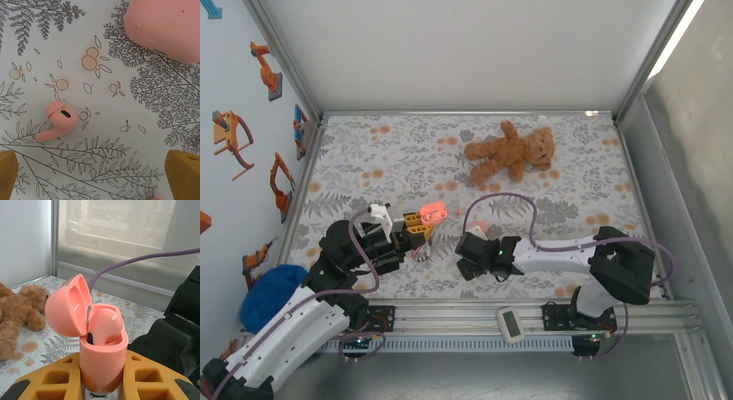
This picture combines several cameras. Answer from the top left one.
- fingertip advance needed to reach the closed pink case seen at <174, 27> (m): 0.037
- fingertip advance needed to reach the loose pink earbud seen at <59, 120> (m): 0.018
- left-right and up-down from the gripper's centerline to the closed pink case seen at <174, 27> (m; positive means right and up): 0.049, 0.068
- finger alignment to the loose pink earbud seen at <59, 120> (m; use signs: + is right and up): -0.020, 0.015
